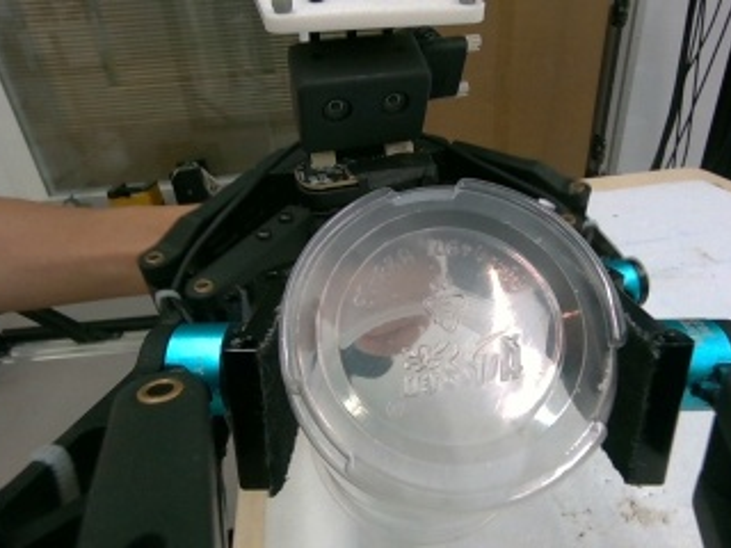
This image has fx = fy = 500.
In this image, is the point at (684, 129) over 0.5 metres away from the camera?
Yes.

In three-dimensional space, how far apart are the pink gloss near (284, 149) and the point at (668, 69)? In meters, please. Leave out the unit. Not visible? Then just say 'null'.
null

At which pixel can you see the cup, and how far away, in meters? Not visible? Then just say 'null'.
(451, 343), 0.08 metres

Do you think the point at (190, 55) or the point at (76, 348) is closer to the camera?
point at (76, 348)

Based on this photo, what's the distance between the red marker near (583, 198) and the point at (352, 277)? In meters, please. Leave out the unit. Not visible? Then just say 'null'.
null

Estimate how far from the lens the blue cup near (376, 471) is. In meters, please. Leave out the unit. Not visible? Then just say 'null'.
null

